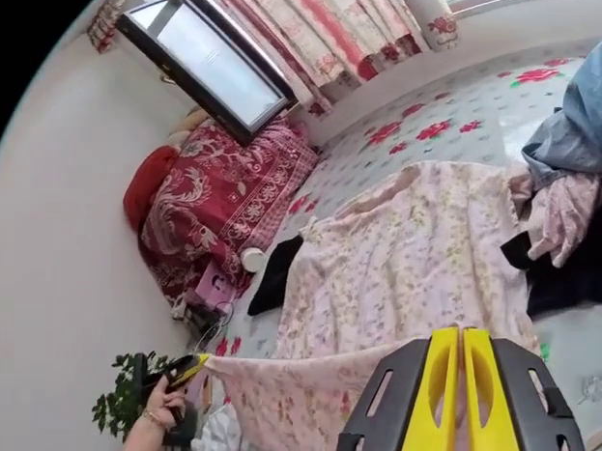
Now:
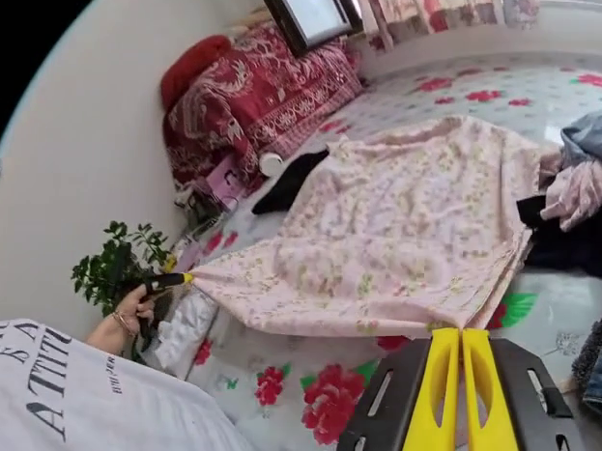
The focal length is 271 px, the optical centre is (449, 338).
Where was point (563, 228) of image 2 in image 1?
[556, 264]
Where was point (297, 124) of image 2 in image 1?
[266, 212]
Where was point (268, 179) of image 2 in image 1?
[254, 274]
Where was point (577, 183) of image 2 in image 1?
[556, 208]
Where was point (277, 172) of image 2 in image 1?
[261, 265]
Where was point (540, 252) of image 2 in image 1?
[540, 295]
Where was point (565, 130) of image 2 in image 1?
[526, 149]
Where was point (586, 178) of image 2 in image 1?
[564, 200]
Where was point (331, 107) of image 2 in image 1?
[294, 185]
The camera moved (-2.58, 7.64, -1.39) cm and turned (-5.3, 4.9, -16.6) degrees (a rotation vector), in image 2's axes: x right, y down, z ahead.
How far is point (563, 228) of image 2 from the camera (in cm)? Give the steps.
Same point in image 1: (556, 264)
Lens distortion: too large to triangulate
Depth ≈ 37.7 cm
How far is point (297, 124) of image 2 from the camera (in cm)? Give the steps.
Same point in image 1: (266, 212)
Lens distortion: too large to triangulate
Depth ≈ 95.1 cm
